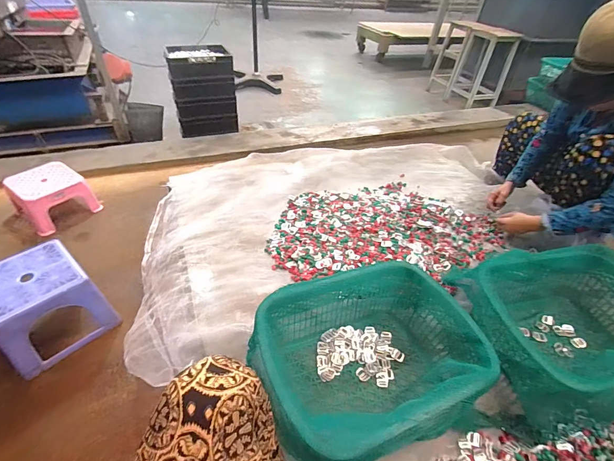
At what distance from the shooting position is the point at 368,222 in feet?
3.744

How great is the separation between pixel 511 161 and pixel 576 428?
107.8cm

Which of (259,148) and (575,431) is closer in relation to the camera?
(575,431)

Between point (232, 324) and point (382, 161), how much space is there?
112.7 cm

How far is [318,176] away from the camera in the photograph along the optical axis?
56.89 inches

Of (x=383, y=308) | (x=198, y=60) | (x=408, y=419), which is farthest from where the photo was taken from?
(x=198, y=60)

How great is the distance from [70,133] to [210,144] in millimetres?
826

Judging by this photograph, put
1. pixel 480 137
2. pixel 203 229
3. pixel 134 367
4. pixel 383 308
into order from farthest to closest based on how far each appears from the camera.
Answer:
pixel 480 137
pixel 203 229
pixel 383 308
pixel 134 367

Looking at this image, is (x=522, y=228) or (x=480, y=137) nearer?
(x=522, y=228)

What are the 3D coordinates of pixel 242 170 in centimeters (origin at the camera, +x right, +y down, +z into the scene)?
(-27.8, -25.6, 139.8)

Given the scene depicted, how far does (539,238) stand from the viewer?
112.0 cm

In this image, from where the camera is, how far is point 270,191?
133.6cm

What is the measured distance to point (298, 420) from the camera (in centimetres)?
52.8

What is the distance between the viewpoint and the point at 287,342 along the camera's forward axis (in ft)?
2.620

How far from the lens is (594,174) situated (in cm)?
94.1

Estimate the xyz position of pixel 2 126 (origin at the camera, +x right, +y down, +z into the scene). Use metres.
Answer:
(-1.677, -0.572, 1.794)

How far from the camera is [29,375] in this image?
0.829 m

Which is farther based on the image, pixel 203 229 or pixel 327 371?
pixel 203 229

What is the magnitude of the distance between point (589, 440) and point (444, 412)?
40.0 centimetres

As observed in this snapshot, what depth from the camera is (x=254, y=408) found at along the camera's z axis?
0.337m

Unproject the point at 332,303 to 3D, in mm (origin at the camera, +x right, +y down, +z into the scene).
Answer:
(63, 181, 805)

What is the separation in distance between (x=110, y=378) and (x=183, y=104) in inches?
67.19

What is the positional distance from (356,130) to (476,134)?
3.343 feet
